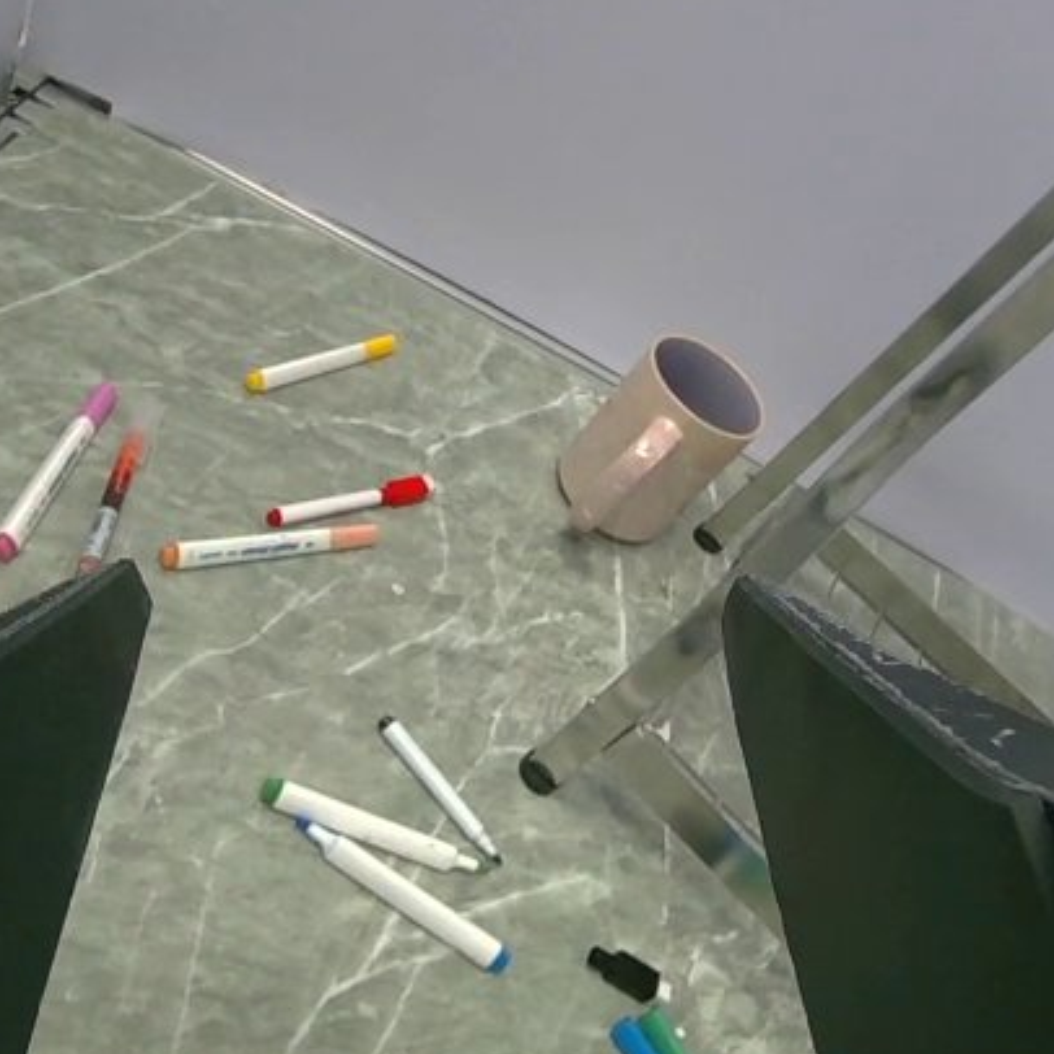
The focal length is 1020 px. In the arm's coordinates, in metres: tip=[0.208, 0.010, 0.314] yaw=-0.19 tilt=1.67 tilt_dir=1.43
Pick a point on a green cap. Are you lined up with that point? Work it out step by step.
Green cap: at (658, 1026)
Where the gripper would land if it went straight down: below the picture
Error right in the picture ≈ 0.259 m
Error up in the picture ≈ 0.057 m
Picture right, in the arm's axes = (cos(yaw), sin(yaw)) = (cos(-0.19), sin(-0.19)) = (0.982, -0.189)
Picture up, in the arm's axes = (-sin(yaw), cos(yaw)) = (0.189, 0.982)
Move = error right × picture right + error up × picture up = 0.259 × (0.982, -0.189) + 0.057 × (0.189, 0.982) = (0.265, 0.007) m
Target = tip + move = (0.208, 0.010) + (0.265, 0.007) = (0.473, 0.017) m
Length of the move = √(0.265² + 0.007²) = 0.265 m
Lined up (within 0.02 m)? 0.265 ≥ 0.02, so no
